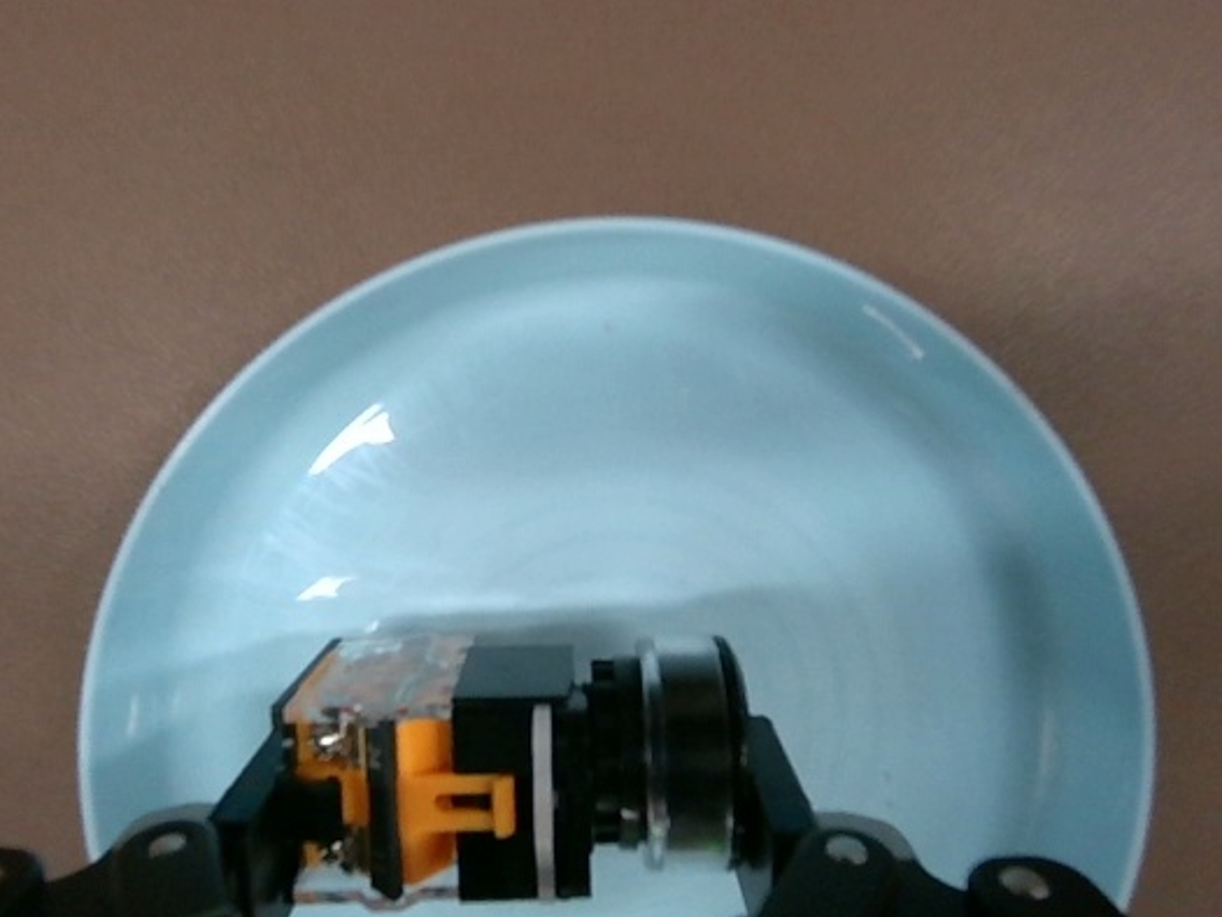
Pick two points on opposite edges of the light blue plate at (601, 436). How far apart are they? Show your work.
Real size ≈ 16.9 cm
Edge pixels: (134, 523), (1122, 570)
Size in pixels = √((1122 - 134)² + (570 - 523)²) = 989 px
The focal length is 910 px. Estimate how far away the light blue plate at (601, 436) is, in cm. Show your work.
Depth = focal length · real size / size in pixels = 910 · 16.9 / 989 = 15.6 cm
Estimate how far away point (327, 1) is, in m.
0.166
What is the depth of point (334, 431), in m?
0.161
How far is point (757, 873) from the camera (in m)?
0.128
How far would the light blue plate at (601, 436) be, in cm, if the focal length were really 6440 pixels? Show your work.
Depth = focal length · real size / size in pixels = 6440 · 16.9 / 989 = 110.0 cm
